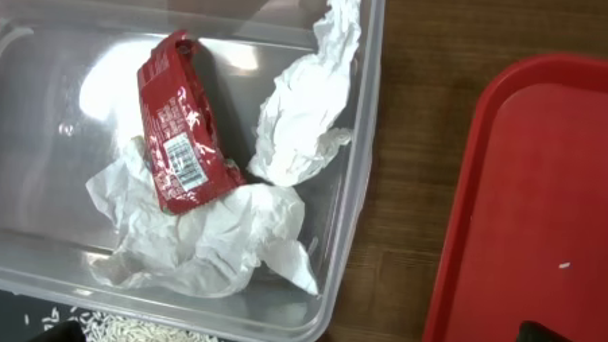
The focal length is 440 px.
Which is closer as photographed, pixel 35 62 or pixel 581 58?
pixel 581 58

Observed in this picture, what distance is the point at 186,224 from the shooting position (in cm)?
27.1

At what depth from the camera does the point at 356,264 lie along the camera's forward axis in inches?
11.08

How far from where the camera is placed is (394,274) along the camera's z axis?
277 millimetres

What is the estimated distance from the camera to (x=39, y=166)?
31.9 centimetres

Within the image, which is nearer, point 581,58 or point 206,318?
point 206,318

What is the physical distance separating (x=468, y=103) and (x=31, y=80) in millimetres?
317

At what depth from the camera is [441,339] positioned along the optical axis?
26.1 centimetres

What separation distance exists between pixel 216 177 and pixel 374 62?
120mm

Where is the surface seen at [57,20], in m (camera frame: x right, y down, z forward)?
(-0.188, -0.114, 0.336)

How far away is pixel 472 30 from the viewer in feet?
0.969

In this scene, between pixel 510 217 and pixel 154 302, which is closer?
pixel 154 302

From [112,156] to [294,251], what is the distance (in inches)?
5.96

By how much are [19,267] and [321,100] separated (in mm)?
199

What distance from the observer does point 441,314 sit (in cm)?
25.8

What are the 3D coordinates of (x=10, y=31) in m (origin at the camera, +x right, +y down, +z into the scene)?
(-0.228, -0.108, 0.341)

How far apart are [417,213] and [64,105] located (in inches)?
10.41

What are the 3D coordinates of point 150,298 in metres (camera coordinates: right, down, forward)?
(-0.077, 0.064, 0.215)

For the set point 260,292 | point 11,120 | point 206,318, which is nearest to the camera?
point 206,318

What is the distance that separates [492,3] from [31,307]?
0.382m

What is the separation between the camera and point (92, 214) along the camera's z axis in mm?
306

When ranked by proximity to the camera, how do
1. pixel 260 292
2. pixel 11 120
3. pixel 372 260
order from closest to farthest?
pixel 260 292 → pixel 372 260 → pixel 11 120

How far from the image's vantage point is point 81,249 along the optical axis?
30.3 centimetres
